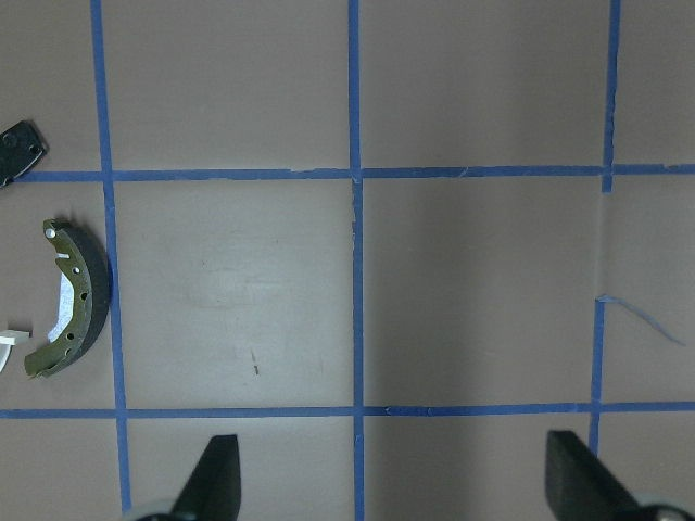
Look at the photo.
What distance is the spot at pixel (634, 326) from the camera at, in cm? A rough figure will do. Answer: The spot at pixel (634, 326) sits about 51 cm away.
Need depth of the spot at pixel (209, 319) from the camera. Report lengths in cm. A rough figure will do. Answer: Around 50 cm.
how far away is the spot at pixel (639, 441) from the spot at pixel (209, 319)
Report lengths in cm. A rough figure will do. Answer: ~46 cm
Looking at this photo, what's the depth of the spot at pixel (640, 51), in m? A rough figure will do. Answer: It's roughly 0.47 m from the lens.
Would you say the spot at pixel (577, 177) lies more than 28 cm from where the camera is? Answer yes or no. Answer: Yes
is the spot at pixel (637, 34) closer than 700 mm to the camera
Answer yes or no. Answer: Yes
